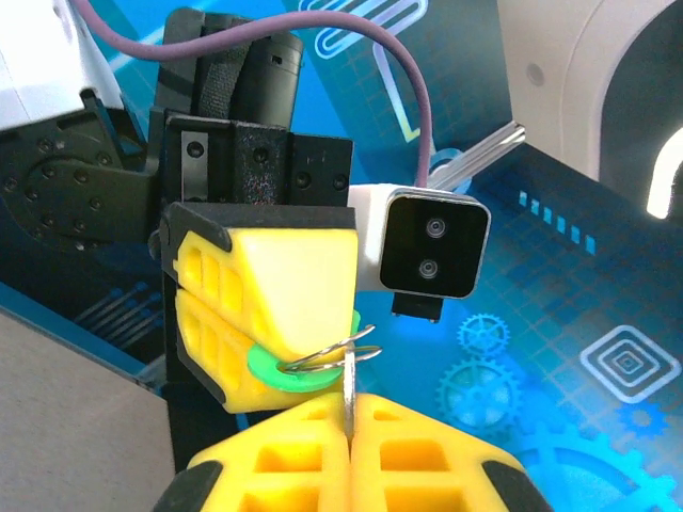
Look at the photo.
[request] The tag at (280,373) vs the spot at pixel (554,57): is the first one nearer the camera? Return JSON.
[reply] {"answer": true}
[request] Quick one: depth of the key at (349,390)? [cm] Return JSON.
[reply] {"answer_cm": 8.2}
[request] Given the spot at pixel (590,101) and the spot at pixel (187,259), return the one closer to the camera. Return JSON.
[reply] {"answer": "spot at pixel (187,259)"}
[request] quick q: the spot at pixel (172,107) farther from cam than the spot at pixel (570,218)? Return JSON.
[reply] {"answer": false}
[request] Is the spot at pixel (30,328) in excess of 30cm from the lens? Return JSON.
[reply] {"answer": true}
